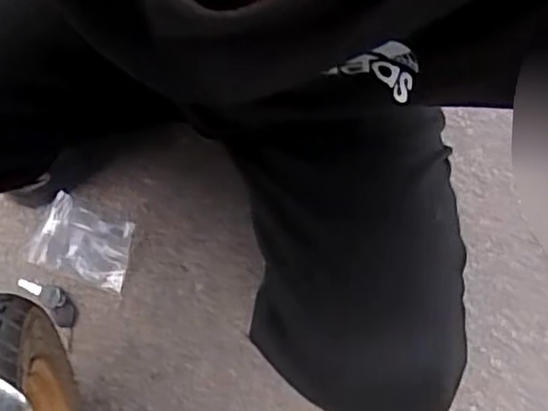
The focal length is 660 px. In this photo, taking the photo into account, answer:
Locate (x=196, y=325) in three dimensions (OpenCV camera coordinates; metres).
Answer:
(-0.097, 0.150, 0.822)

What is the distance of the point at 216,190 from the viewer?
851 millimetres

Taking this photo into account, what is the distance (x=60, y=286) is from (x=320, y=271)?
44.6 cm

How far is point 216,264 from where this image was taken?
0.830 meters

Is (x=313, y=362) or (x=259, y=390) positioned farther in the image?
(x=259, y=390)

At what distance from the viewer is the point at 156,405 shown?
0.795m

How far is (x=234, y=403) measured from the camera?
0.820 m

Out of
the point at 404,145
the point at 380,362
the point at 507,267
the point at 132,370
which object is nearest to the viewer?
the point at 380,362

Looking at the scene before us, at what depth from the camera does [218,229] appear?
0.840 m

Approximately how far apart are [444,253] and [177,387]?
1.384 feet

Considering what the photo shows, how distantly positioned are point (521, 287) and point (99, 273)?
0.534 m

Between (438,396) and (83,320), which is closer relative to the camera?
(438,396)

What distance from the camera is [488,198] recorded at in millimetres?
905

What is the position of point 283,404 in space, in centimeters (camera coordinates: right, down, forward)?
(1.1, 24.4, 81.9)

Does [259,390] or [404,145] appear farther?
[259,390]

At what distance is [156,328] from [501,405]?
43.4cm

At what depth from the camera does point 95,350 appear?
81.0cm

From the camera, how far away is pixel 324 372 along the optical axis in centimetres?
45.3

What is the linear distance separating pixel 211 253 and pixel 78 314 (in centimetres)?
18.3

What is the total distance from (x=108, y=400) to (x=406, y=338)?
45.7 centimetres

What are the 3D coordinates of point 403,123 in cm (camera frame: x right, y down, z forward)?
(10.7, -6.8, 56.7)

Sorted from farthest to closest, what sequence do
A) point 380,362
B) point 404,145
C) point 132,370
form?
1. point 132,370
2. point 404,145
3. point 380,362

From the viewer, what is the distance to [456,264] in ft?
1.729
